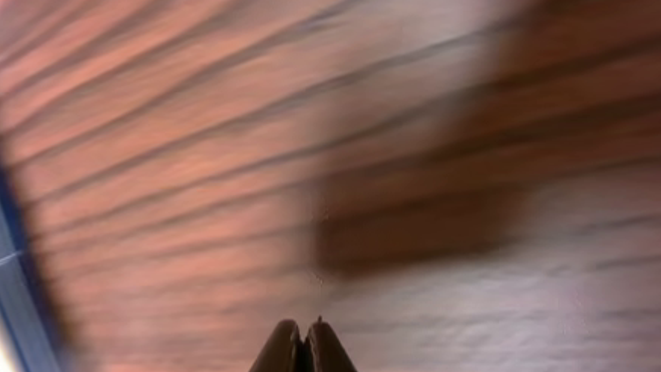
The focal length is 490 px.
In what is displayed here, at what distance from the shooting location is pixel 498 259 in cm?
9.3

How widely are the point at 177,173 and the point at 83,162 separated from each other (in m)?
0.028

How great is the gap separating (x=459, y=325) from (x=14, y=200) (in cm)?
12.1

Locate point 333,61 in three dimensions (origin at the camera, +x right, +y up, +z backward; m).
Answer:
(0.000, 0.022, -0.086)

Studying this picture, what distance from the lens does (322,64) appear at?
8.7cm

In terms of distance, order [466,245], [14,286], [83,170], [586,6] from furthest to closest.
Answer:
[14,286]
[83,170]
[466,245]
[586,6]

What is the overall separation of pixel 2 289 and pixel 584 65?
0.153 m

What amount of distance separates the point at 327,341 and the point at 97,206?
0.073 meters

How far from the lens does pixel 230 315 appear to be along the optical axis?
4.81 inches

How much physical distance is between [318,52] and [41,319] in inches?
4.91

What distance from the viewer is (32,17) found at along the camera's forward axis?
10.3 cm

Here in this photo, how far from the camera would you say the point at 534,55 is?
0.076 meters

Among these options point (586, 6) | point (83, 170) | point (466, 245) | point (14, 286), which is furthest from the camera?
point (14, 286)

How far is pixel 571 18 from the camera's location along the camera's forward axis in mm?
72

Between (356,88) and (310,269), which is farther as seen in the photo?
(310,269)

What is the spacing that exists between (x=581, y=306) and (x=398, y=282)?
33 millimetres

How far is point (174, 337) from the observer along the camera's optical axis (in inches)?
5.25

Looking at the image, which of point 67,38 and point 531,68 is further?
point 67,38

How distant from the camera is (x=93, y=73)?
104mm

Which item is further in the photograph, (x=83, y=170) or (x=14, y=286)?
(x=14, y=286)

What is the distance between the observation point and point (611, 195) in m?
0.082

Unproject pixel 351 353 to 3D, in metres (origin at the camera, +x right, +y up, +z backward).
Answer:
(0.005, -0.038, -0.115)

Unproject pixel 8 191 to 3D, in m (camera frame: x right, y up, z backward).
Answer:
(-0.089, -0.002, -0.130)
